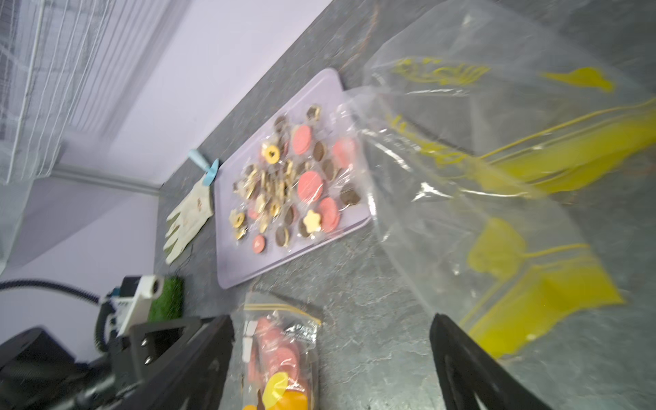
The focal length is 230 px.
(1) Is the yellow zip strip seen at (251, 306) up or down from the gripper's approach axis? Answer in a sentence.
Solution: For pointing at the yellow zip strip seen at (251, 306), the required vertical shift in the end effector's frame is down.
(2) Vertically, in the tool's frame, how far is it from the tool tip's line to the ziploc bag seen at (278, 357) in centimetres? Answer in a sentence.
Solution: Go 23.1 centimetres down.
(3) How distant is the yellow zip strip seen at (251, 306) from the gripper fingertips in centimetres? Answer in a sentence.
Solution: That's about 37.4 centimetres.
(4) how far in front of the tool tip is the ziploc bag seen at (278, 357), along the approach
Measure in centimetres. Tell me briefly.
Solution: The ziploc bag seen at (278, 357): 12.6 centimetres.
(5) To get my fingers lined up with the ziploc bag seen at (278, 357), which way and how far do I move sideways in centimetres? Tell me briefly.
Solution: Roughly 7.0 centimetres left for the ziploc bag seen at (278, 357).
